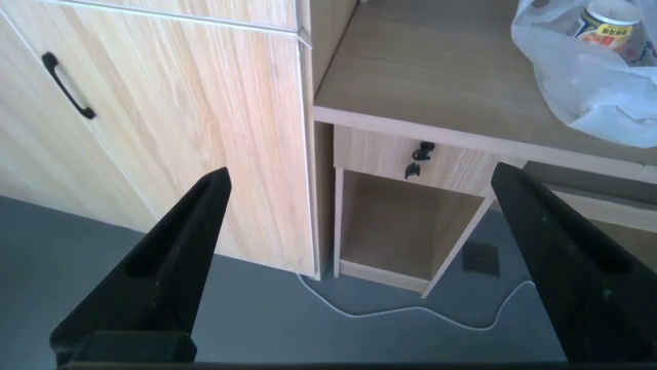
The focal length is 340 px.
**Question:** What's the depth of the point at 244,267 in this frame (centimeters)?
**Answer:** 118.8 centimeters.

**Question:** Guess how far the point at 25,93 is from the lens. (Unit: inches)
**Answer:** Maybe 26.9 inches.

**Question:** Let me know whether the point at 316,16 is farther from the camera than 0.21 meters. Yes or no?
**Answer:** yes

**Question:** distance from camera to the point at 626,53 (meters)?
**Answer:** Roughly 0.521 meters.

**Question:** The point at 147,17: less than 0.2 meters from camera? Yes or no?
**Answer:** no

